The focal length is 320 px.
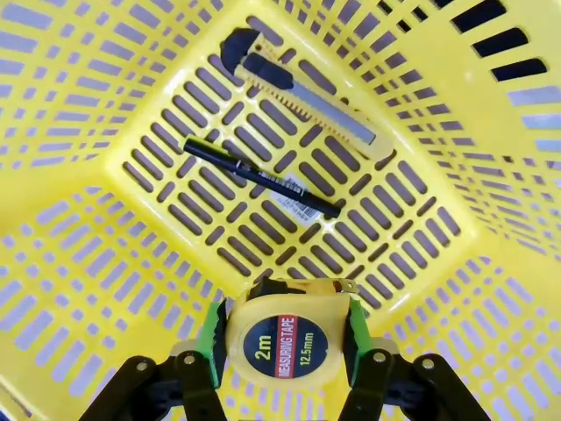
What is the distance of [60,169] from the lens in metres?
0.182

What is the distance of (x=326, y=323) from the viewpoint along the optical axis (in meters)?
0.137

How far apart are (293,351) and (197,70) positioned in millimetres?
203

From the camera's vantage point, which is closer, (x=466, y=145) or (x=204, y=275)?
(x=466, y=145)

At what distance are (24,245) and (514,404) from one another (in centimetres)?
31.0

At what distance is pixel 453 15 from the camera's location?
86 mm

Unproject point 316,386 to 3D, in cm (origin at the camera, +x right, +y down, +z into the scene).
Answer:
(1.8, 8.2, 14.0)

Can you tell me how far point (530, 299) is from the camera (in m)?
0.168

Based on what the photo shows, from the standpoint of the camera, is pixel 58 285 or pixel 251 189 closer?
pixel 58 285

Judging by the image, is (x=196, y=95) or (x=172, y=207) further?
(x=172, y=207)

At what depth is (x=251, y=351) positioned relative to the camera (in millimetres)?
136

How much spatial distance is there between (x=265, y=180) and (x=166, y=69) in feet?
0.365

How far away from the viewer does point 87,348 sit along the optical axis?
0.135m

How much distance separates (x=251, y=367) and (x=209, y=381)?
0.049 m

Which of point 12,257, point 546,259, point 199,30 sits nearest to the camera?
point 12,257

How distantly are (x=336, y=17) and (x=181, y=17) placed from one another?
9.7cm

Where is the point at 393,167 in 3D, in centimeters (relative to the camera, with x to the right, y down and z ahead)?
(8.9, -3.9, 23.5)

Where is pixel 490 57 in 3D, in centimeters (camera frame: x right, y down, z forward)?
(7.8, -6.0, 8.8)

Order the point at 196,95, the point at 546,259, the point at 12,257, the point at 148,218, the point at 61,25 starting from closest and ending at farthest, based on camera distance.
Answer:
the point at 61,25, the point at 12,257, the point at 546,259, the point at 196,95, the point at 148,218

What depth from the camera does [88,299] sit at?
6.14 inches

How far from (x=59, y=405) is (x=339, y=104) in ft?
0.824

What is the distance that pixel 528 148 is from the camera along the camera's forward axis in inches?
4.27

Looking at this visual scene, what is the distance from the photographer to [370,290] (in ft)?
0.875
